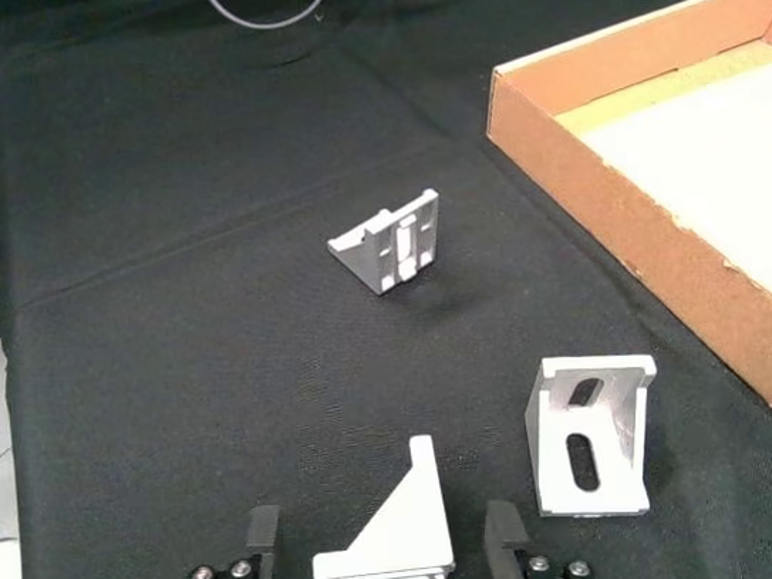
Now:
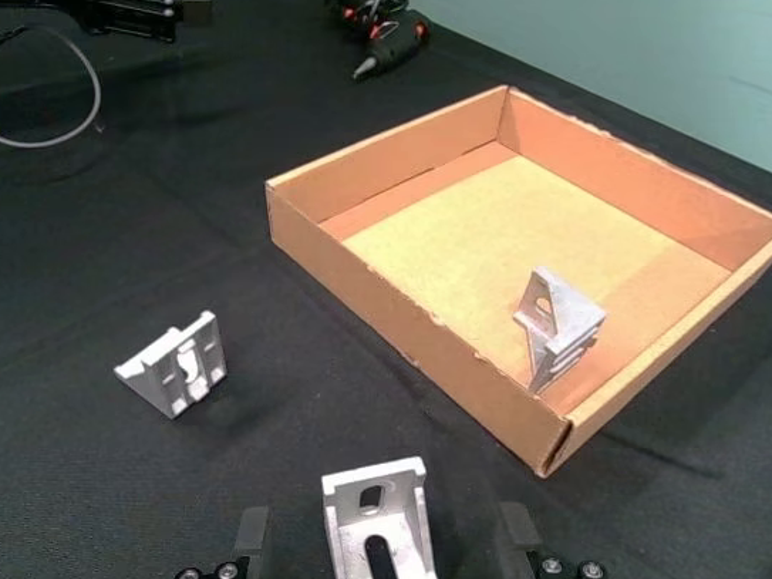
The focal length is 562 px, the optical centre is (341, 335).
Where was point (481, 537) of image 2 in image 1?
[695, 458]
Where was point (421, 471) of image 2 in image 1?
[651, 371]
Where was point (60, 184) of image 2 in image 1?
[281, 69]
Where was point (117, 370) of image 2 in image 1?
[330, 243]
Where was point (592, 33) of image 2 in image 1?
out of view
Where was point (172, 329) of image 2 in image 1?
[383, 210]
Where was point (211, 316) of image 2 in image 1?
[433, 194]
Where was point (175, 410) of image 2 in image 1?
[383, 286]
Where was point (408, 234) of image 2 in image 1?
[642, 138]
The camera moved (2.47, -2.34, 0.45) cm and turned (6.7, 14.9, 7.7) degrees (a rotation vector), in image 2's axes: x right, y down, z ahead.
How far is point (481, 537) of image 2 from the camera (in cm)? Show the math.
Match in image 1: (695, 458)
Lens distortion: small
Corrected for the turn = (695, 458) rotated by (-6.7, -14.9, -7.7) degrees = (538, 474)
Disparity in y = 474 - 537 = -63 px
Pixels from centre = 474 - 335 = 139 px
Depth = (focal length * move down - pixels from centre * move ahead) / disparity = (562 * (-2.34) - 139 * 0.45) / (-63) = (-1315.08 - 62.55) / (-63) = -1377.63 / (-63) = 21.9 cm
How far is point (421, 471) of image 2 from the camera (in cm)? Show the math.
Match in image 1: (651, 371)
Lens distortion: small
Corrected for the turn = (651, 371) rotated by (-6.7, -14.9, -7.7) degrees = (489, 402)
Disparity in y = 402 - 471 = -69 px
Pixels from centre = 402 - 335 = 67 px
Depth = (focal length * move down - pixels from centre * move ahead) / disparity = (562 * (-2.34) - 67 * 0.45) / (-69) = (-1315.08 - 30.15) / (-69) = -1345.23 / (-69) = 19.5 cm
